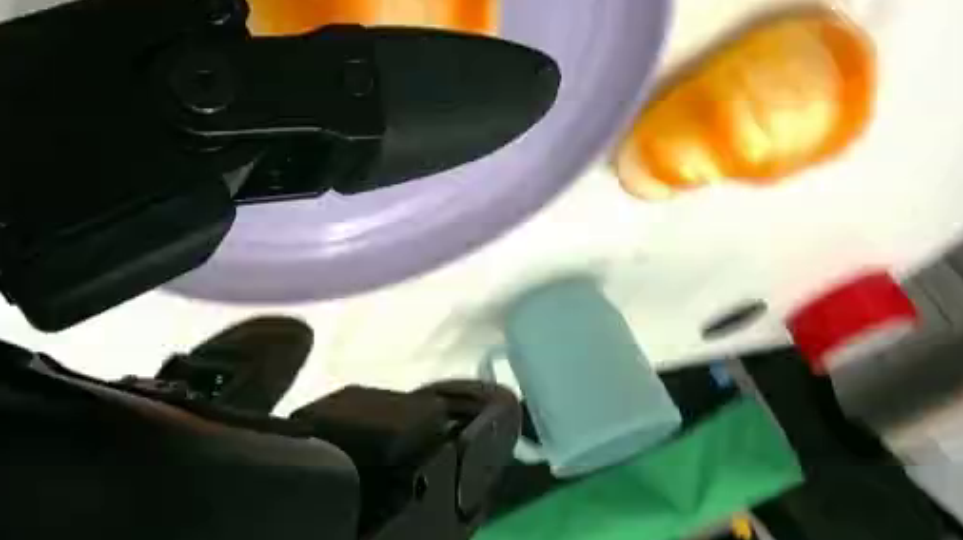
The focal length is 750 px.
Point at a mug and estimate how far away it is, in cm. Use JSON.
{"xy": [596, 398], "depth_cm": 41.1}
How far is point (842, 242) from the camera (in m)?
0.534
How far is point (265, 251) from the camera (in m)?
0.292
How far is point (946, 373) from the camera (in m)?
1.609
